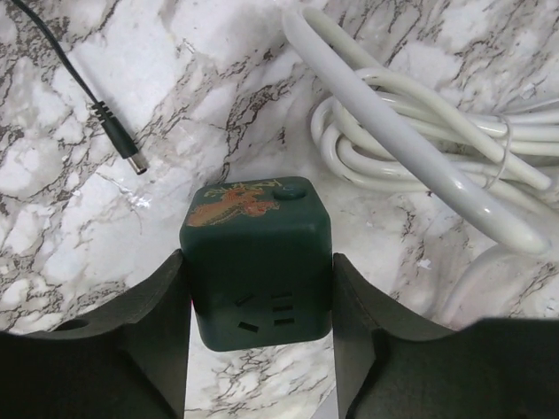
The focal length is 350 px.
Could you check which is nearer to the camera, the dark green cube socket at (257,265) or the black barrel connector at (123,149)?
The dark green cube socket.
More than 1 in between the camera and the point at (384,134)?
Yes.
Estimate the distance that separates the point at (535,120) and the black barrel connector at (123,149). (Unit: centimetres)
18.8 cm.
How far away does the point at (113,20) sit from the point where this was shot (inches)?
5.8 in.
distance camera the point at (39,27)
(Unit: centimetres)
14.1 cm.
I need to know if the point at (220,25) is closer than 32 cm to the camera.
Yes.
